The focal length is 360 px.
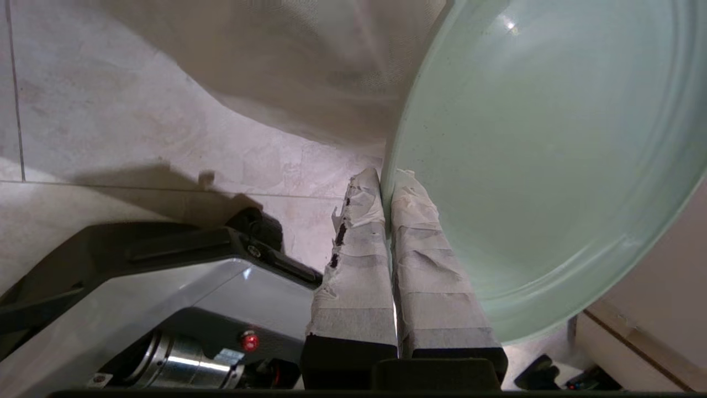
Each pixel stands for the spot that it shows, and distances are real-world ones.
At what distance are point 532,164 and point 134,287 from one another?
0.451m

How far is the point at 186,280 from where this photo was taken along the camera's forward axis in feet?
1.469

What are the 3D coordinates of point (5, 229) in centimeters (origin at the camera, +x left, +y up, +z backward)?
(53.4, -4.0, -54.6)

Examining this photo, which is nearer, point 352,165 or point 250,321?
point 250,321

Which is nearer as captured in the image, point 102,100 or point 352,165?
point 102,100

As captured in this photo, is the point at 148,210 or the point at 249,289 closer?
the point at 249,289

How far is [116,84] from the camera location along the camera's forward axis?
1.708 feet

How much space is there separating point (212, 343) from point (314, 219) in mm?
348

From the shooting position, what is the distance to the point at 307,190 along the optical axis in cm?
76.0

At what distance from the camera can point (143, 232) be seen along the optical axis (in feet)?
1.854

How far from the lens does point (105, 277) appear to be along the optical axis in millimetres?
422

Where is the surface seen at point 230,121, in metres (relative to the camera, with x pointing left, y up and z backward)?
(0.215, 0.141, -0.620)

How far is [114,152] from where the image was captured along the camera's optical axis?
0.562 metres

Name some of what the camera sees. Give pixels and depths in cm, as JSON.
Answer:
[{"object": "plate", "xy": [542, 155], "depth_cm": 17.6}]

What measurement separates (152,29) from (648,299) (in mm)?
1022

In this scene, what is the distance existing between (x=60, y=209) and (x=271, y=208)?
1.133 ft

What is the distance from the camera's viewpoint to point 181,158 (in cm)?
61.3

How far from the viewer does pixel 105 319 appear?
16.81 inches
